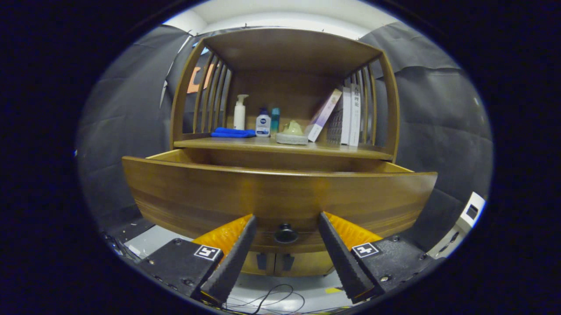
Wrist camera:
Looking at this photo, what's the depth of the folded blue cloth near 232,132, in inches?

18.1

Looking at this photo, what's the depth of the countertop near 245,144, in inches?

10.9

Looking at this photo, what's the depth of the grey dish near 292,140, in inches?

12.0

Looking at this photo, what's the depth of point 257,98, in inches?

22.3

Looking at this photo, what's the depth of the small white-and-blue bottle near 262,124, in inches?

22.2

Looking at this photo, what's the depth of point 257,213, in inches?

5.6

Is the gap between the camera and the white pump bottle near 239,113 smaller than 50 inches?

yep

